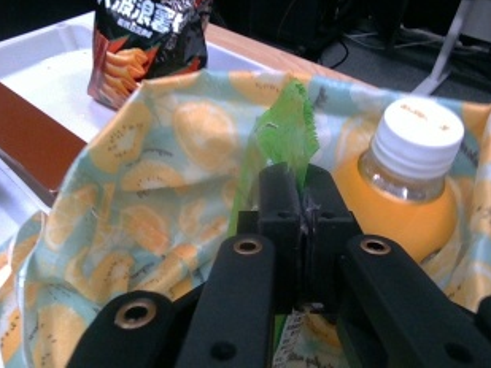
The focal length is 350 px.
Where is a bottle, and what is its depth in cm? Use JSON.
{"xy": [394, 187], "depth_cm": 13.9}
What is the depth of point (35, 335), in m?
0.158
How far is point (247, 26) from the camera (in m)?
1.575
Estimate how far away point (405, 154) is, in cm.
12.9
